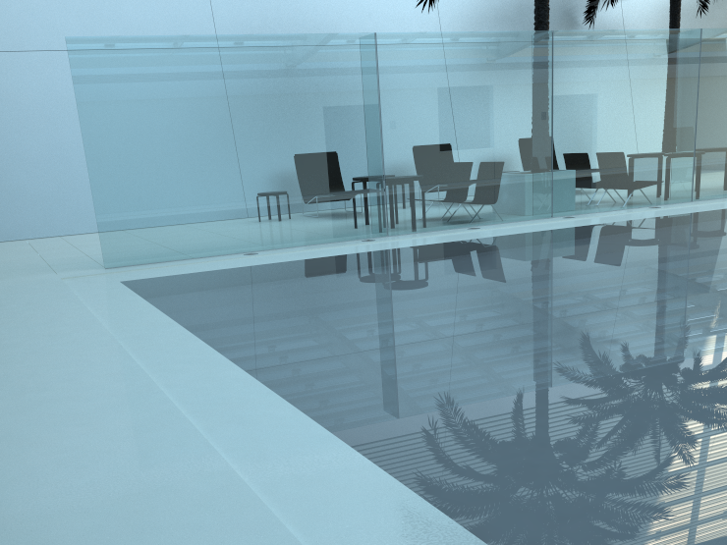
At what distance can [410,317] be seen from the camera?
22.7 ft

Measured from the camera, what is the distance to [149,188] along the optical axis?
11206mm

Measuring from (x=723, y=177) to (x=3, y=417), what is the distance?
1335 centimetres

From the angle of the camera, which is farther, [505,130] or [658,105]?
[658,105]

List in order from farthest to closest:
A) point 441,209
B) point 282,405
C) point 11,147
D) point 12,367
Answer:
point 11,147 > point 441,209 > point 12,367 > point 282,405

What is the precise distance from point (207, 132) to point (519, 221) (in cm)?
489

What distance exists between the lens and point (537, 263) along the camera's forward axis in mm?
9353

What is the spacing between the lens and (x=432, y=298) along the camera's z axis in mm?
7722

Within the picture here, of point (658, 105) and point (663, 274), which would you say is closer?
point (663, 274)

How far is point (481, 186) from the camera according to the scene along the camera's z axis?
13138mm

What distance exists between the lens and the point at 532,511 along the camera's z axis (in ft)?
10.1

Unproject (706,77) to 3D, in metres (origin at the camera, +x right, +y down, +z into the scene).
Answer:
(5.55, -3.09, 14.62)

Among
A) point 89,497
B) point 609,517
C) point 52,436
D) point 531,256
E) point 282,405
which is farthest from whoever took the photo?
point 531,256

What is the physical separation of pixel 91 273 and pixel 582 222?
701 cm

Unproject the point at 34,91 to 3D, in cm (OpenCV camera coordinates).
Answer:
(-594, -317, 1667)

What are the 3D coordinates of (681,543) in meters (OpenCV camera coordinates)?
(1.08, 0.90, 2.75)

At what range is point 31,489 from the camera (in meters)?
3.57

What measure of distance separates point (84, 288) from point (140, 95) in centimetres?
269

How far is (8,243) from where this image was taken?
1581 cm

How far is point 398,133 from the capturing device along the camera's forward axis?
1251cm

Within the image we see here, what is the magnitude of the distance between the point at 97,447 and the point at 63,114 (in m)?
13.9

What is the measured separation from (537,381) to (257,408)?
1.59 meters

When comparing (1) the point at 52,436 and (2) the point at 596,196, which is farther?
(2) the point at 596,196
